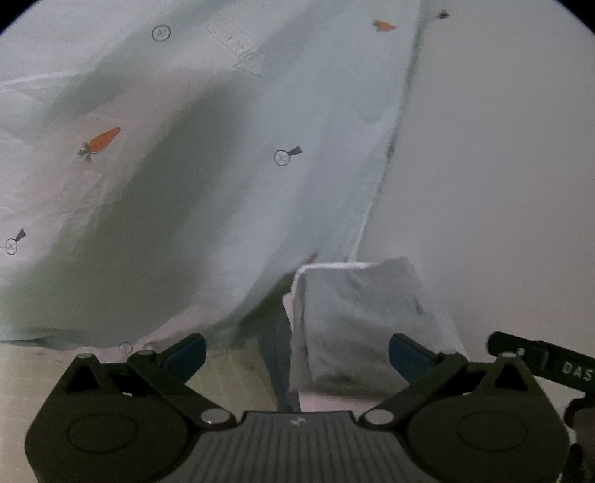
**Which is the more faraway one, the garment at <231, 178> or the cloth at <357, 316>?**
garment

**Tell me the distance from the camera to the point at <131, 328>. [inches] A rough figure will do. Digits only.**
17

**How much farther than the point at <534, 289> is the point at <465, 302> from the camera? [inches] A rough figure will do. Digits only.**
4

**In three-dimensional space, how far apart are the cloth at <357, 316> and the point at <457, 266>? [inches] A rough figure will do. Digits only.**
9

